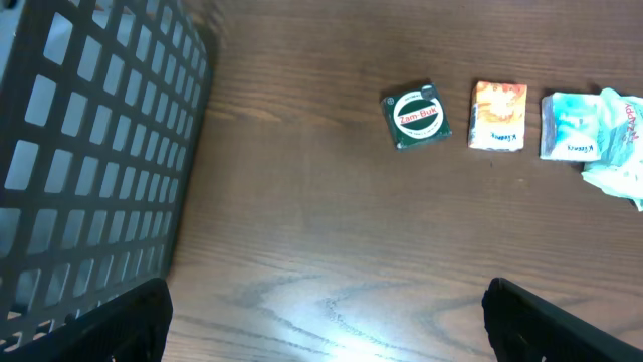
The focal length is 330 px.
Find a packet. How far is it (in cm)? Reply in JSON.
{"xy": [496, 134], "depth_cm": 36.1}
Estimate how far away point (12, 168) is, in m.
0.16
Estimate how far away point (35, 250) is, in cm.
18.4
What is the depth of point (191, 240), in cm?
39.8
